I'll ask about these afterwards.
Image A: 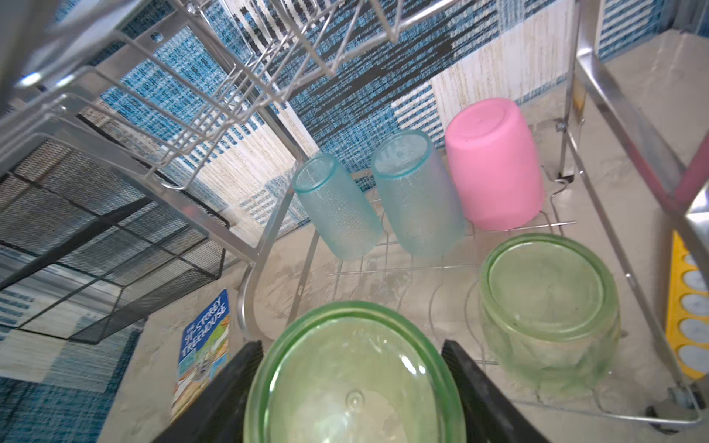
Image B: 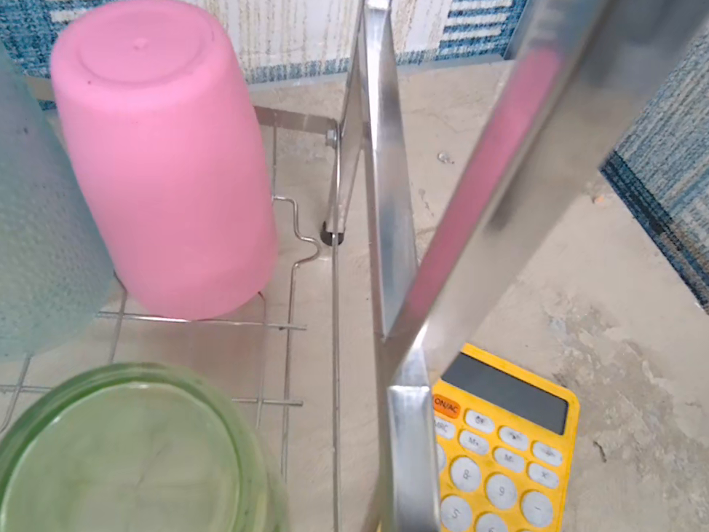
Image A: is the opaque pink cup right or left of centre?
right
